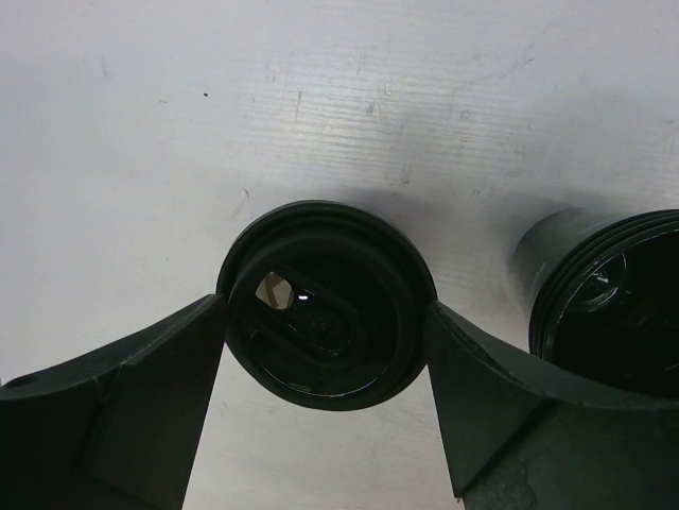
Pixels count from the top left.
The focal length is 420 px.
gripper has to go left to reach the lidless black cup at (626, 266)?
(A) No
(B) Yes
(A) No
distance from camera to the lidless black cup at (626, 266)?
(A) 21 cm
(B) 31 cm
(A) 21 cm
